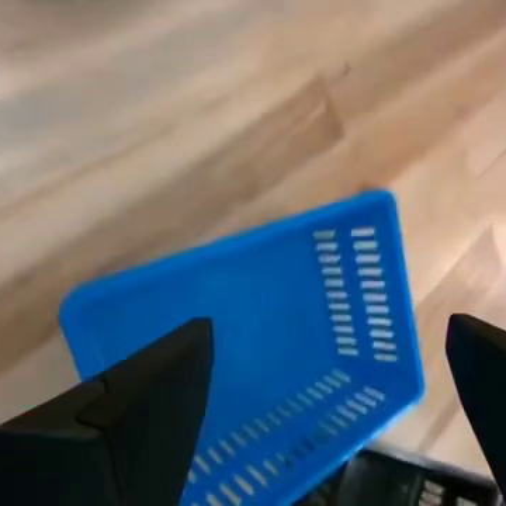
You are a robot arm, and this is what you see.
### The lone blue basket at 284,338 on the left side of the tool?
yes

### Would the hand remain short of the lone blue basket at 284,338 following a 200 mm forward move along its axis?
no

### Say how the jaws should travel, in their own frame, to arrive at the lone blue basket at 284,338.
left: 13 mm / down: 71 mm / forward: 123 mm

